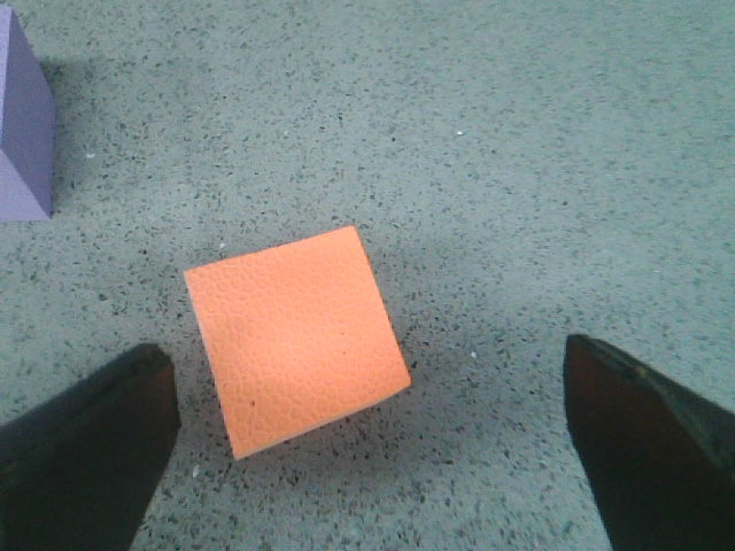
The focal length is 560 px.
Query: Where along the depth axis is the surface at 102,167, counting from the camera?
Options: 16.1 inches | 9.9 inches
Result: 9.9 inches
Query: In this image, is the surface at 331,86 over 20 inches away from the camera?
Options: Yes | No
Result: No
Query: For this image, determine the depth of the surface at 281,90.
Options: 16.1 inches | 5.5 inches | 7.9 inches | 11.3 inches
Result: 11.3 inches
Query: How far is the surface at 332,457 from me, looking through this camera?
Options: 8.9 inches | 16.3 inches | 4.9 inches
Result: 8.9 inches
